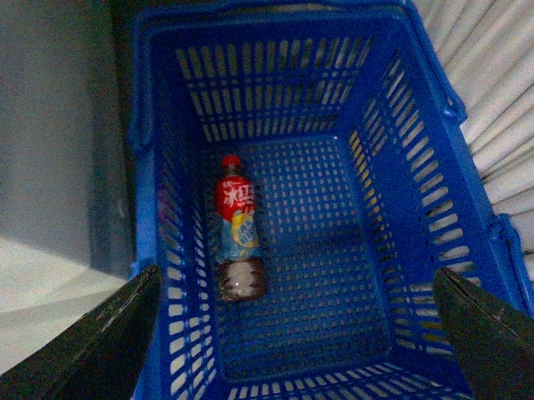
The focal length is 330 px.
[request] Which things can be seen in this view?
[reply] A blue plastic basket, a bottle with a red cap, and the dark fingers of a gripper are in view.
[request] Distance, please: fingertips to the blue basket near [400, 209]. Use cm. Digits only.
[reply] 38.8
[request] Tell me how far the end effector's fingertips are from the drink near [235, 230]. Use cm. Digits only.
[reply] 38.4
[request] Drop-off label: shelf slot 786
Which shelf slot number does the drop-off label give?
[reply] The label gives shelf slot 786.
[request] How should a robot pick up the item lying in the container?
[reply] Grip the bottle gently across its middle and lift it straight up so it clears the basket's sides.
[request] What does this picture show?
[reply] A bottle with a red cap and a colourful label lies inside a blue plastic basket with slotted sides, seen from above between two dark gripper fingers.
